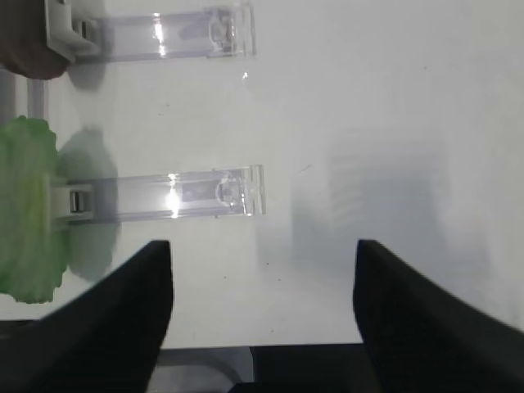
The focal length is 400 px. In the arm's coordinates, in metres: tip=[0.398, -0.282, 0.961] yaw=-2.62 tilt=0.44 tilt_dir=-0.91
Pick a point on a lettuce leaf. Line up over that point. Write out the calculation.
Lettuce leaf: pixel (29, 205)
Spot straight below the gripper: (277, 230)
Offset right in the image ≈ -0.150 m
Offset up in the image ≈ 0.018 m
Image right, in the arm's axes = (cos(yaw), sin(yaw)) = (cos(-2.62), sin(-2.62)) = (-0.867, -0.498)
Image up, in the arm's axes = (-sin(yaw), cos(yaw)) = (0.498, -0.867)
Move = offset right * image right + offset up * image up = -0.150 * (-0.867, -0.498) + 0.018 * (0.498, -0.867) = (0.139, 0.059) m
New position = tip + move = (0.398, -0.282) + (0.139, 0.059) = (0.537, -0.223) m
Length of the move = sqrt(0.139^2 + 0.059^2) = 0.151 m
Lined up before moving (within 0.02 m)? 0.151 >= 0.02, so no
